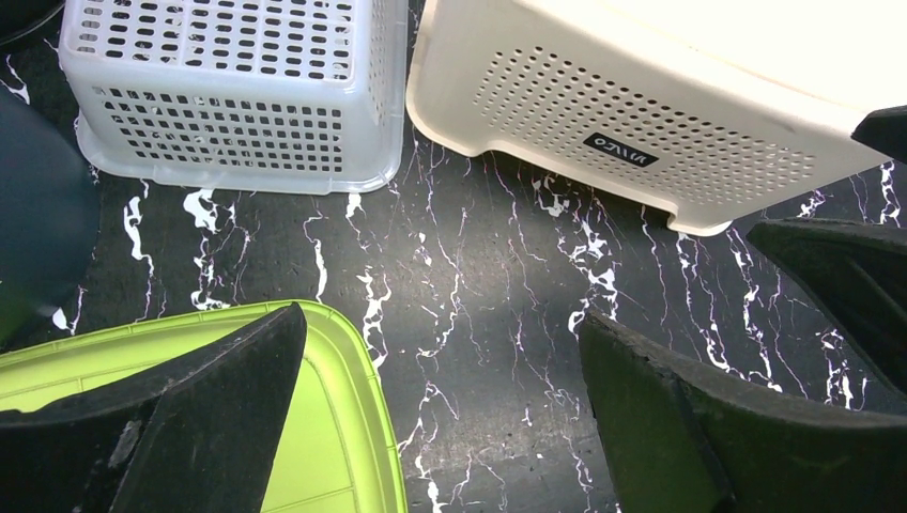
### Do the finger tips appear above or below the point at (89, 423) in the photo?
above

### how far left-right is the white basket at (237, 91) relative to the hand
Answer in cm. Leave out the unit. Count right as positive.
-13.8

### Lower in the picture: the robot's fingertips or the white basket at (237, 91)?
the robot's fingertips

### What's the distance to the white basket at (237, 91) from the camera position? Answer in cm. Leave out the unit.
30.7

